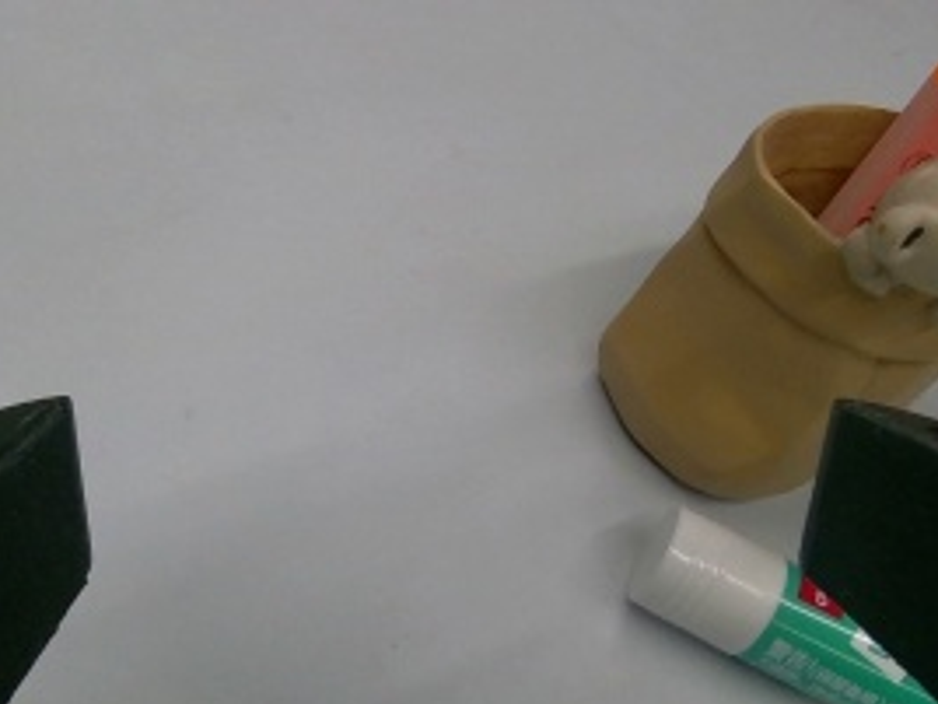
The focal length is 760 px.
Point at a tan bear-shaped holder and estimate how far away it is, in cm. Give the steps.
Location: (747, 337)
Edge pixels: (692, 226), (916, 394)
Apparent size = √((916 - 692)² + (394 - 226)²) = 280 px
True size ≈ 6.4 cm
Depth = focal length × true size / apparent size = 760 × 6.4 / 280 = 17.4 cm
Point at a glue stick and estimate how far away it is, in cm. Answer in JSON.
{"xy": [722, 586], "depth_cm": 16.6}
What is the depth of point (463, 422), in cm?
21.0
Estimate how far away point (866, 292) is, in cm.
15.1
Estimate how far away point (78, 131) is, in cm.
25.8
